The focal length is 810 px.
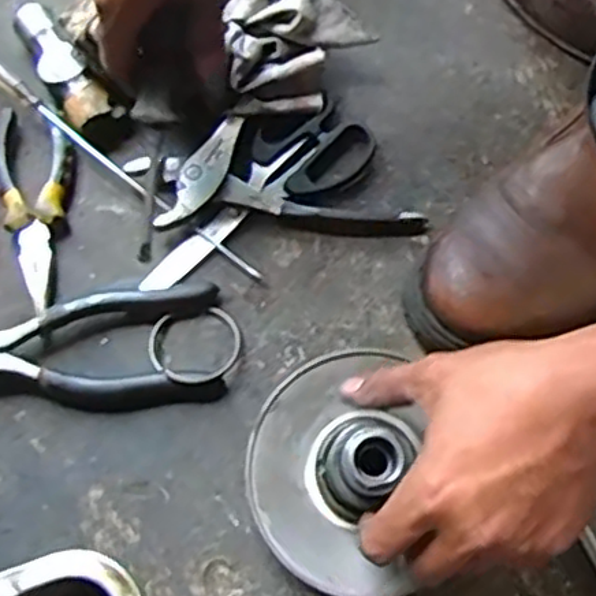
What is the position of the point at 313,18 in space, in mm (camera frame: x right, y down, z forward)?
(10, -187, 532)

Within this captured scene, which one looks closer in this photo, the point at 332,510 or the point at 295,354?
the point at 332,510

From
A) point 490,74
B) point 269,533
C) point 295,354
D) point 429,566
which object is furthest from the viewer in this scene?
point 490,74

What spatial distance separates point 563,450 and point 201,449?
0.740 ft

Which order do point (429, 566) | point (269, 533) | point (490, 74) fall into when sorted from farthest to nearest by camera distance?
1. point (490, 74)
2. point (269, 533)
3. point (429, 566)

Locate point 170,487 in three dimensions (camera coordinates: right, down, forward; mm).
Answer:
(-76, 112, 486)

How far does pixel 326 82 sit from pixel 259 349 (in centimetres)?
19.1

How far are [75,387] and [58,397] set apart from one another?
1.4cm

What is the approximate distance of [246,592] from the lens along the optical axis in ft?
1.541

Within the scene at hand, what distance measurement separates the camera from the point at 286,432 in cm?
47.2

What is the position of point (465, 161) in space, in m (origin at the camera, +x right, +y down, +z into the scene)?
(0.116, -0.094, 0.551)

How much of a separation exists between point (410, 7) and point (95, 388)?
35.5 cm

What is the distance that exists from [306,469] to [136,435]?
109 mm

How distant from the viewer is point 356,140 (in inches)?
21.57

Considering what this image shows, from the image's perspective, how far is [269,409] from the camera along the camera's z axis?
472 millimetres

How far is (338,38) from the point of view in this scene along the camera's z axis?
54.0cm

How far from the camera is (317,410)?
476 millimetres

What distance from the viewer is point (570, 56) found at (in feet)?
1.883

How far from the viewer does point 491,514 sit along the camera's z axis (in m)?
0.356

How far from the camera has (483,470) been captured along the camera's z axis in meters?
0.355

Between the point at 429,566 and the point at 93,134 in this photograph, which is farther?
the point at 93,134

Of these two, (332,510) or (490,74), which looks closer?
(332,510)

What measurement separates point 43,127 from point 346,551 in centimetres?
34.3
